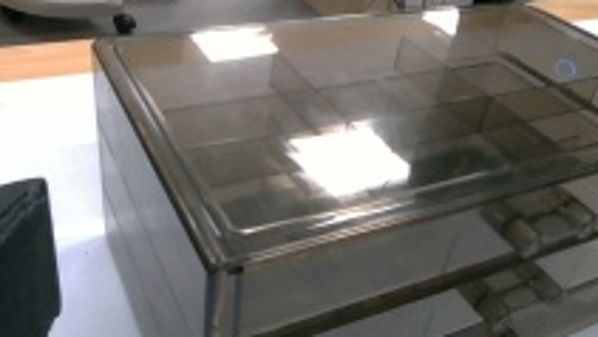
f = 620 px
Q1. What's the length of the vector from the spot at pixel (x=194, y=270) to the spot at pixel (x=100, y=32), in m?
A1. I'd say 1.740 m.

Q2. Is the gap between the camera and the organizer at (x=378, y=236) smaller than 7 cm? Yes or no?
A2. No

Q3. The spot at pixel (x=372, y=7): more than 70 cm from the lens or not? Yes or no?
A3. Yes

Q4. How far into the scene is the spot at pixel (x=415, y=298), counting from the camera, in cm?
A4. Roughly 19.8 cm.

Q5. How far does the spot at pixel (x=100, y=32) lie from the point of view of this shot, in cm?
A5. It's roughly 175.2 cm from the lens.

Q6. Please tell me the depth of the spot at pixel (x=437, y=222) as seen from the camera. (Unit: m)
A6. Approximately 0.181 m.

